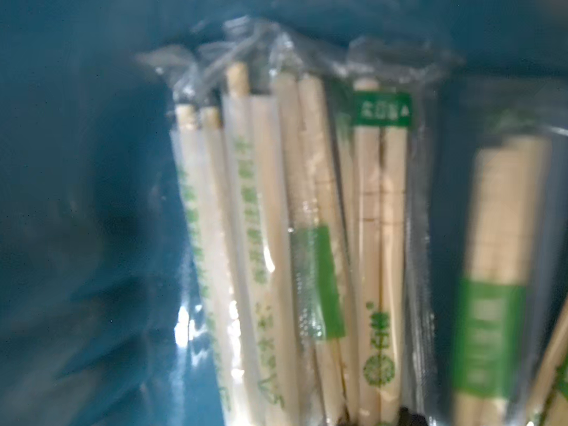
Measured from the camera, the spot at pixel (x=539, y=297) is 6.7 cm away.
The spot at pixel (x=422, y=376) has a depth from the camera of 8.3 cm.
Of the spot at pixel (x=463, y=416) and the spot at pixel (x=102, y=422), the one with the larger depth is the spot at pixel (x=102, y=422).
The distance from the camera to the spot at pixel (x=385, y=337) is 8.0 cm.
Along the camera's viewing axis, the spot at pixel (x=201, y=335) is 10.0 cm out.
Seen from the camera, the spot at pixel (x=530, y=255) lies at a depth of 6.7 cm.
The vector from the spot at pixel (x=539, y=297) to the spot at pixel (x=463, y=416) has a length of 3.3 cm.
